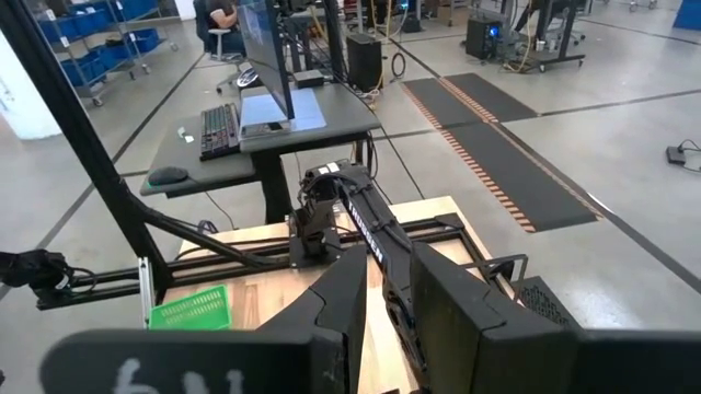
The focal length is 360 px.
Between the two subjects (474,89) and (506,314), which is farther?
(474,89)

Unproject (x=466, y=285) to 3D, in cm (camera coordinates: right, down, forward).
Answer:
(2.4, 1.9, 7.8)

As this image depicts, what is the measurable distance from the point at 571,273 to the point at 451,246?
1.316 meters

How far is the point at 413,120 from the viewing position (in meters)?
3.576

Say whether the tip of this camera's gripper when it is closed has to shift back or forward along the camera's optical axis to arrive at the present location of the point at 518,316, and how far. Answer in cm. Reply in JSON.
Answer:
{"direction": "back", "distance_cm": 4.6}

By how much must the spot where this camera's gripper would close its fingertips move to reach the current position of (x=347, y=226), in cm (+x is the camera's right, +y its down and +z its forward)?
(-3.2, 5.7, 86.1)

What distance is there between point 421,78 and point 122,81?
15.228 feet

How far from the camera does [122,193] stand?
0.688 m

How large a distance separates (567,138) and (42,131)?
5.276m

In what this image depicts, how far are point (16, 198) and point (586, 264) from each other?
13.828 feet

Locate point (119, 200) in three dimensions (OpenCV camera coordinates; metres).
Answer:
(-0.463, 0.005, 0.693)

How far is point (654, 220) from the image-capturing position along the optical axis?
210.8 cm

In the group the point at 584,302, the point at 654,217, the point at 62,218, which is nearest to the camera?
the point at 584,302

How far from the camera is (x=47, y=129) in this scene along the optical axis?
381.4 centimetres

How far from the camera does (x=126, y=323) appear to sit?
6.027 ft

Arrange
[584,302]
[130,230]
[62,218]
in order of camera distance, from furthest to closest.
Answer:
[62,218] → [584,302] → [130,230]

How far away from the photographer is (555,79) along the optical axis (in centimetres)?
423.1

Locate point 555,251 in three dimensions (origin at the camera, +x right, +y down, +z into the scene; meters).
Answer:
(1.110, 0.294, 1.962)

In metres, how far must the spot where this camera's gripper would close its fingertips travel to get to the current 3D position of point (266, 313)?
0.730

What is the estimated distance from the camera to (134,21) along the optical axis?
5.760 meters

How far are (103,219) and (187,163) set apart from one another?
1931mm

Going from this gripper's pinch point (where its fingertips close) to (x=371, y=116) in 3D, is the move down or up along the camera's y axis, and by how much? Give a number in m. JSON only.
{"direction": "up", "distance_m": 0.295}

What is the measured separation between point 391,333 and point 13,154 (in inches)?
188.17

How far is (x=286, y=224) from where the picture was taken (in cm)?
100.7

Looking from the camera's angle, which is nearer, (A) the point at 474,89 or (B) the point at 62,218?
(B) the point at 62,218

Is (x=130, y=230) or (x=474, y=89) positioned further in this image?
(x=474, y=89)

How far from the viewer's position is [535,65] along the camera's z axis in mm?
4612
